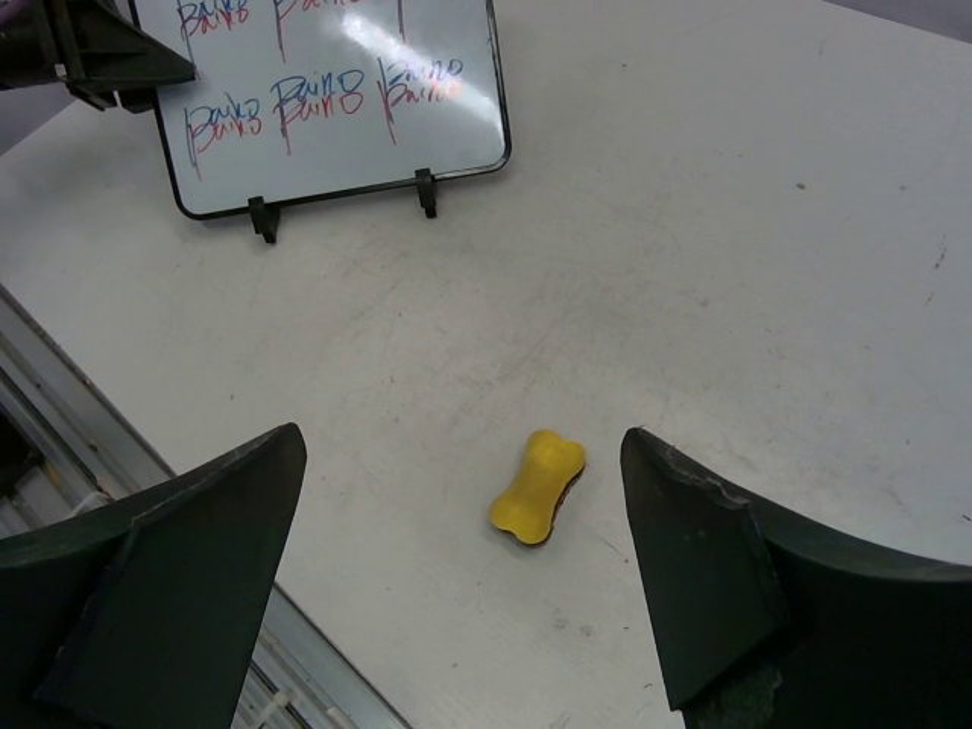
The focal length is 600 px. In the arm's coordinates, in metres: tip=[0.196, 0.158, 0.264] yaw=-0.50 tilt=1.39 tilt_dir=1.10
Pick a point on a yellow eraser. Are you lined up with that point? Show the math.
Yellow eraser: pixel (524, 509)
Where the gripper would land if lowered vertically: (537, 592)
Error right in the picture ≈ -0.004 m
Error up in the picture ≈ 0.048 m
Picture right, in the arm's axes = (cos(yaw), sin(yaw)) = (cos(-0.50), sin(-0.50)) = (0.878, -0.479)
Picture up, in the arm's axes = (-sin(yaw), cos(yaw)) = (0.479, 0.878)
Move = error right × picture right + error up × picture up = -0.004 × (0.878, -0.479) + 0.048 × (0.479, 0.878) = (0.019, 0.044) m
New position = tip + move = (0.196, 0.158) + (0.019, 0.044) = (0.215, 0.202) m
Length of the move = √(0.019² + 0.044²) = 0.048 m
Lined up (within 0.02 m)? 0.048 ≥ 0.02, so no
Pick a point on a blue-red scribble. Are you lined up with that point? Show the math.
Blue-red scribble: pixel (306, 97)
Where the gripper would land if lowered vertically: (537, 592)
Error right in the picture ≈ -0.173 m
Error up in the picture ≈ 0.382 m
Picture right, in the arm's axes = (cos(yaw), sin(yaw)) = (cos(-0.50), sin(-0.50)) = (0.878, -0.479)
Picture up, in the arm's axes = (-sin(yaw), cos(yaw)) = (0.479, 0.878)
Move = error right × picture right + error up × picture up = -0.173 × (0.878, -0.479) + 0.382 × (0.479, 0.878) = (0.031, 0.418) m
New position = tip + move = (0.196, 0.158) + (0.031, 0.418) = (0.227, 0.576) m
Length of the move = √(0.031² + 0.418²) = 0.419 m
Lined up (within 0.02 m)? 0.419 ≥ 0.02, so no
